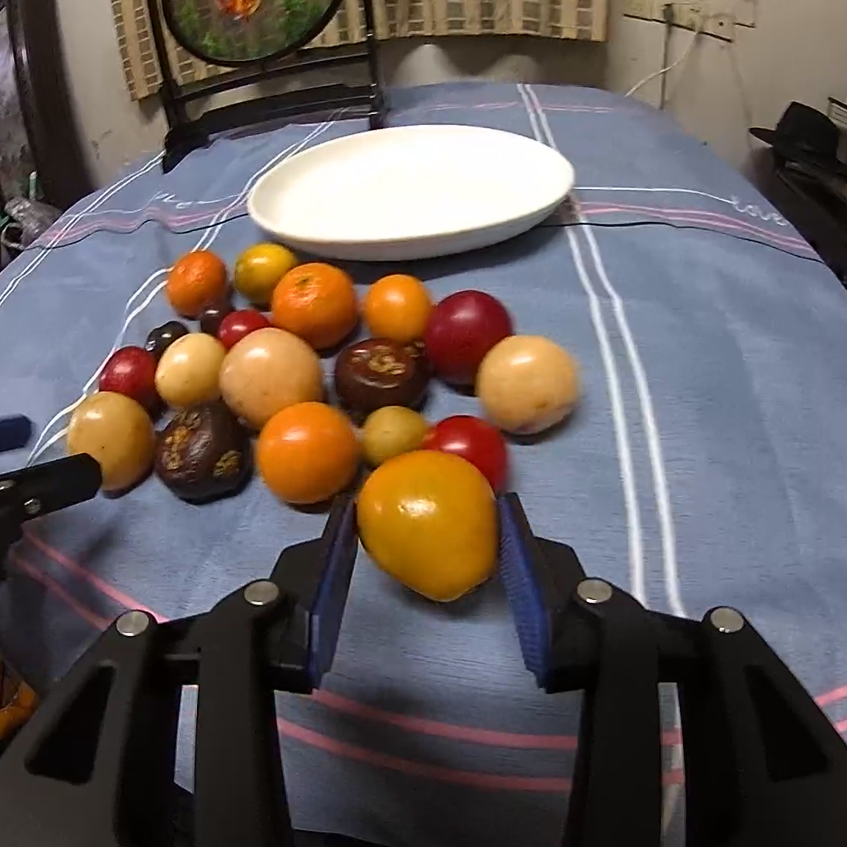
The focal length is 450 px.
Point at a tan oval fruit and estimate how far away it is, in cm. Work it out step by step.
Pixel: (528, 381)
Endpoints: (476, 388), (577, 381)
Size in pixels = sqrt((577 - 476)^2 + (388 - 381)^2) = 101 px
True size: about 4.1 cm
Depth = focal length * true size / size in pixels = 450 * 4.1 / 101 = 18.3 cm
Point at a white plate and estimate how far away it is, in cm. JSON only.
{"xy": [429, 188], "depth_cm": 35.5}
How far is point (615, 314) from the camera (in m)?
0.227
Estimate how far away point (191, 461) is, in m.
0.164
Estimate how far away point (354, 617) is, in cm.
13.5
